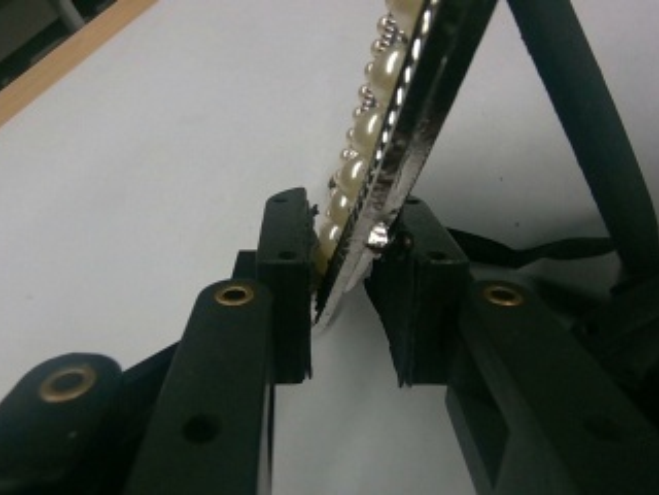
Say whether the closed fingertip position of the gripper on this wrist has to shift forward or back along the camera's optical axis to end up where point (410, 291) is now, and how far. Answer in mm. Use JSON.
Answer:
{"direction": "back", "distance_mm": 20}

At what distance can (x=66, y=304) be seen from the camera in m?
0.19

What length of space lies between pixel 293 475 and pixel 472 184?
0.424 feet

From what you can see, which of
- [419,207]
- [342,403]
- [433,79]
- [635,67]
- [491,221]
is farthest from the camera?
[635,67]

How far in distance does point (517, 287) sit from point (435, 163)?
0.12m

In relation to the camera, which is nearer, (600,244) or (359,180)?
(359,180)

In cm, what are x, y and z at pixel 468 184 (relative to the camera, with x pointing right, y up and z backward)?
(5.7, 2.6, -18.7)

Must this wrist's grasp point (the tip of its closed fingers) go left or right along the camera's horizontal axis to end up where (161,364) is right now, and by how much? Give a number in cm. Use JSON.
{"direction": "left", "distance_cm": 2.9}

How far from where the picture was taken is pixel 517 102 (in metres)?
0.21

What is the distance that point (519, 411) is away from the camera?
5.9 cm

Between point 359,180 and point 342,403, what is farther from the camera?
point 342,403

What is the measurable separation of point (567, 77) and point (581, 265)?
0.291 feet

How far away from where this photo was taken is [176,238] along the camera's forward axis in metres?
0.20

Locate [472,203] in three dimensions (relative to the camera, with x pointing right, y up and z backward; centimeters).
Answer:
(5.7, 1.8, -18.1)

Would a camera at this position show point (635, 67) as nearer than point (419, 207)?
No

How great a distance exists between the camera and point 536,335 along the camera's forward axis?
2.73 inches

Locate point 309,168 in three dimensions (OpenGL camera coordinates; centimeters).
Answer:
(-0.9, 3.7, -21.1)

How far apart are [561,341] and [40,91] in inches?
15.91

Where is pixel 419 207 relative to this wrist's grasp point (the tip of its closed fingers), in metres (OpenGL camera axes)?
(0.021, 0.005, -0.002)

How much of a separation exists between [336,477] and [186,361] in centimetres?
8.9

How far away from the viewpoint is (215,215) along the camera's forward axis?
8.06 inches

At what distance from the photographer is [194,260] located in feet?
0.63

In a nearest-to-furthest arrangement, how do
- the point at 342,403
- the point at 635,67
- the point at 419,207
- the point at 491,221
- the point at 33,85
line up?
the point at 419,207 → the point at 342,403 → the point at 491,221 → the point at 635,67 → the point at 33,85

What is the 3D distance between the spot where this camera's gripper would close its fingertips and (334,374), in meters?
0.06

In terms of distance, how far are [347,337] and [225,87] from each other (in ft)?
0.60

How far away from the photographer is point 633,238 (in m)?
0.10

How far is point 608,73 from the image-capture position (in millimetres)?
212
